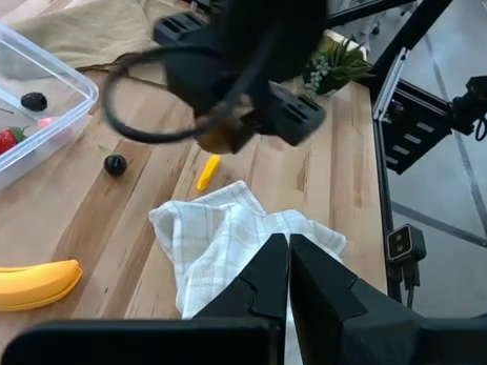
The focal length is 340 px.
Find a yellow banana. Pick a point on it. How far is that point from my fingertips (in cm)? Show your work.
Where the fingertips would meet: at (293, 251), depth ~ 11.0 cm
Yellow banana: at (17, 284), depth ~ 28.4 cm
Forward = object depth - fingertip depth = 28.4 - 11.0 = 17.4 cm
Right of the fingertips ~ -21.6 cm
Down from the fingertips ~ 5.9 cm
Straight-line distance = sqrt(forward**2 + right**2 + down**2) = sqrt(17.4**2 + (-21.6)**2 + 5.9**2) = 28.4 cm
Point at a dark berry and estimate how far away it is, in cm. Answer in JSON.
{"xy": [113, 164], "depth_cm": 39.5}
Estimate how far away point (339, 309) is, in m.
0.06
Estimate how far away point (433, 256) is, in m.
1.83
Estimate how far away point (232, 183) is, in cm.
47.1
